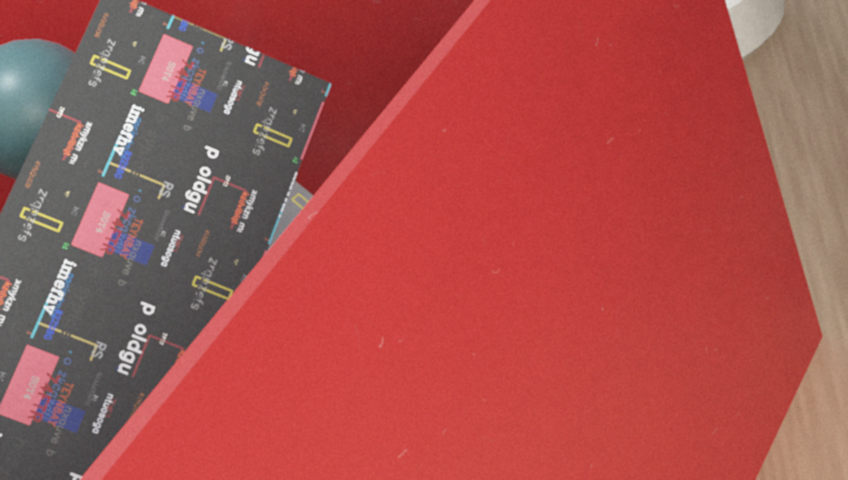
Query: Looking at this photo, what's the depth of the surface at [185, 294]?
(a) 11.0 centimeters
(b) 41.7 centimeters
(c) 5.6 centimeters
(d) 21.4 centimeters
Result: b
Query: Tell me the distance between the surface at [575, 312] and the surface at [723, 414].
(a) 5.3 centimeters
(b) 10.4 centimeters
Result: b
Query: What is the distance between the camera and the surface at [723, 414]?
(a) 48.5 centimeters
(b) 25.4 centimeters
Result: a
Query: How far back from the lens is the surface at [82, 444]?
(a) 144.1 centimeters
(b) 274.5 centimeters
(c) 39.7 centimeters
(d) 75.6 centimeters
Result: c
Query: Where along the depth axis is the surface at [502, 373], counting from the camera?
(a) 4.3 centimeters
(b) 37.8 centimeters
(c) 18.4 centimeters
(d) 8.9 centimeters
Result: b
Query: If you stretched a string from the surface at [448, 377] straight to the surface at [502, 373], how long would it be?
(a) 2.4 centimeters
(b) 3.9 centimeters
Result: a
